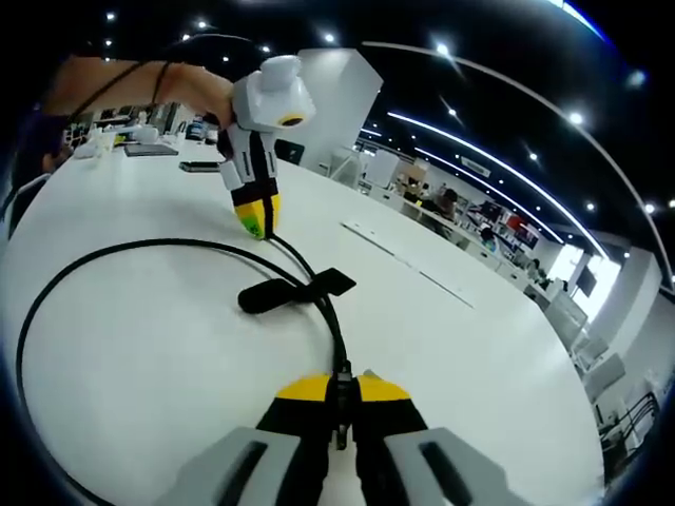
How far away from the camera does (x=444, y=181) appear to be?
210.46 inches

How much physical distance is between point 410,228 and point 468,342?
543 mm

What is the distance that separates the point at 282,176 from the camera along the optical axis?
660 millimetres

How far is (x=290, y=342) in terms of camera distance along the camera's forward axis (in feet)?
0.469

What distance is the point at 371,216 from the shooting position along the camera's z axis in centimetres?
60.4

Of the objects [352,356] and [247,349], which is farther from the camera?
[352,356]

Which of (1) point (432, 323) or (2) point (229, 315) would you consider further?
(1) point (432, 323)

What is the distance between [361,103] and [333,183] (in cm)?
265.2

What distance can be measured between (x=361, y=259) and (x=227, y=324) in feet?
0.700

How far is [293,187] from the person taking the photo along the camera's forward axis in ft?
1.878

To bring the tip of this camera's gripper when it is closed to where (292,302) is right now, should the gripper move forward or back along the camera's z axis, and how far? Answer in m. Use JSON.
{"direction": "forward", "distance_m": 0.052}

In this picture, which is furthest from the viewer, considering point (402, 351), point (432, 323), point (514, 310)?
point (514, 310)

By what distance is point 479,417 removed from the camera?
0.128 m

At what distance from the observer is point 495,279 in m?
0.644

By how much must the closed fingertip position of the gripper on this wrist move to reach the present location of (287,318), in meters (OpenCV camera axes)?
(-0.051, -0.018, 0.033)

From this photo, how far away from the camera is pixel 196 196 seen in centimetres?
28.6

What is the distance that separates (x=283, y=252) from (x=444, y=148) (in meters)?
6.023

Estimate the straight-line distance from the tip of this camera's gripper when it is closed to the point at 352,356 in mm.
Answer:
26

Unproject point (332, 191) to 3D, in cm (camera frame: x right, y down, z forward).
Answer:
(-2.8, -27.1, 74.3)

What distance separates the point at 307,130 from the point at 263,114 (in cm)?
273.2

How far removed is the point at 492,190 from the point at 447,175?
138.8cm

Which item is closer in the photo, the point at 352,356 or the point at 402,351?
the point at 352,356

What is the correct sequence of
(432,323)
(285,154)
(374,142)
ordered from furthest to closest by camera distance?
(374,142)
(285,154)
(432,323)

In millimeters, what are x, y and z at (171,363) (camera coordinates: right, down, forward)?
(-94, 52, 88)

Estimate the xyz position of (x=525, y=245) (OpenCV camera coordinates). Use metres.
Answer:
(3.922, -0.508, 3.482)

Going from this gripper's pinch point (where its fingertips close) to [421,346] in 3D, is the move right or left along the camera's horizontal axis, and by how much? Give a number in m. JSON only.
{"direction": "right", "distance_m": 0.065}

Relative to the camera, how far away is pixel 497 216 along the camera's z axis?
3640 mm
